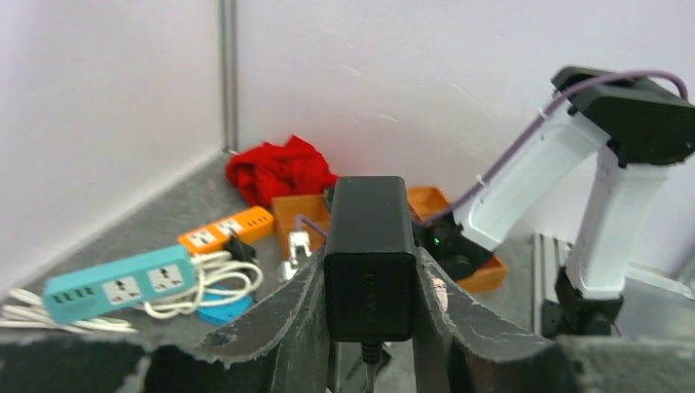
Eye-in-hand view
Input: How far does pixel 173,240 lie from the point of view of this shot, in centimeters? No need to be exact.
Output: 72 centimetres
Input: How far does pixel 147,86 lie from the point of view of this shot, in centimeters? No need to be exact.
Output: 75 centimetres
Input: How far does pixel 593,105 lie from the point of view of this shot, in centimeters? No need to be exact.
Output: 36 centimetres
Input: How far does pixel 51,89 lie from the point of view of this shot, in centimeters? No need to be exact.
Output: 60 centimetres
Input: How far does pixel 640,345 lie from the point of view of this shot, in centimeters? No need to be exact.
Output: 3 centimetres
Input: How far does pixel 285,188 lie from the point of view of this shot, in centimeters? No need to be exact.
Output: 81 centimetres
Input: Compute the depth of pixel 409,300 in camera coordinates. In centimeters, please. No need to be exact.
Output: 12 centimetres
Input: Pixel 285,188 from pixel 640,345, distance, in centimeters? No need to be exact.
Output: 79 centimetres
